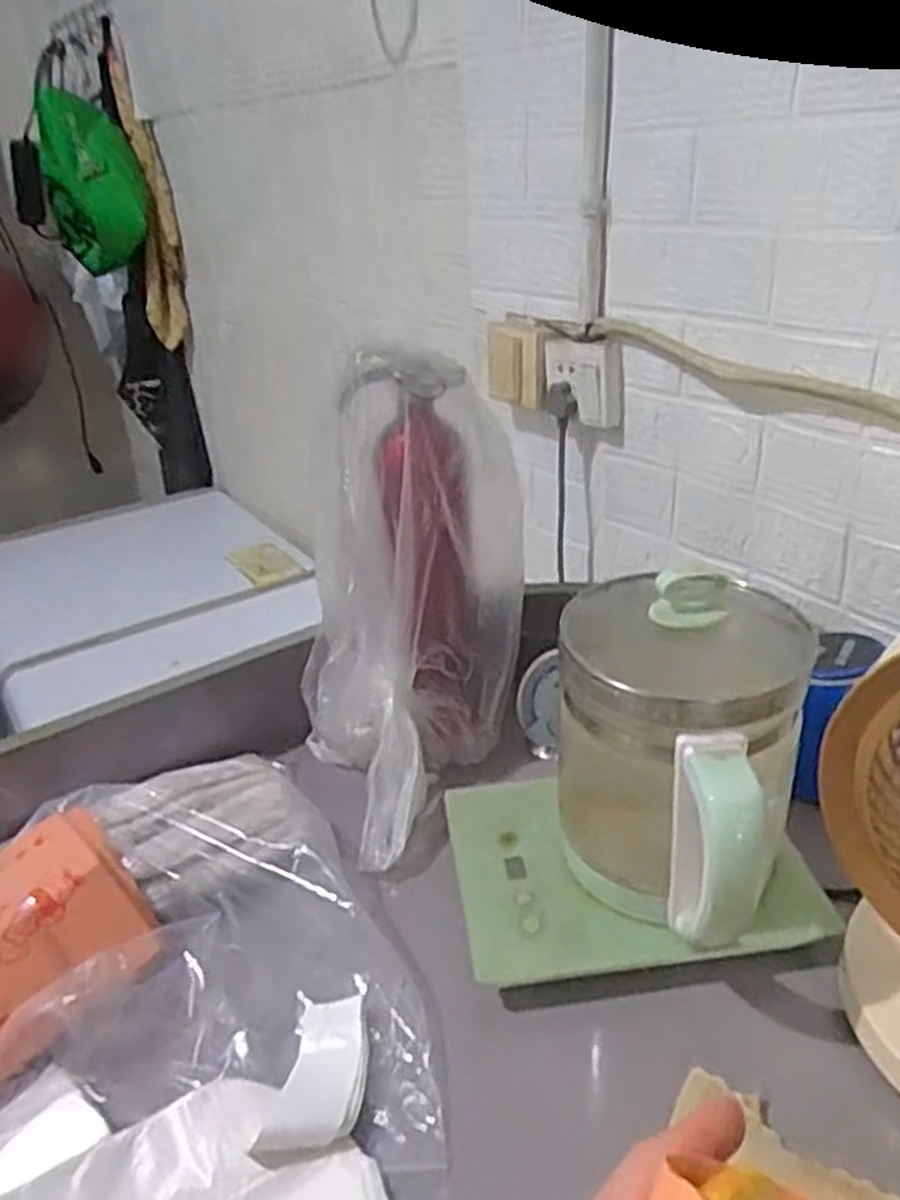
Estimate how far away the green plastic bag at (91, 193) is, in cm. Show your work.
Edge pixels: (50, 85), (96, 277)
Physical size ≈ 31.3 cm
Apparent size = √((96 − 50)² + (277 − 85)²) = 197 px
Focal length ≈ 870 px
Depth = focal length × physical size / apparent size = 870 × 31.3 / 197 = 138.2 cm
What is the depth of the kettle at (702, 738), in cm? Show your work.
Edge pixels: (697, 573), (697, 948)
Physical size ≈ 23.4 cm
Apparent size = 948 − 573 = 375 px
Depth = focal length × physical size / apparent size = 870 × 23.4 / 375 = 54.3 cm
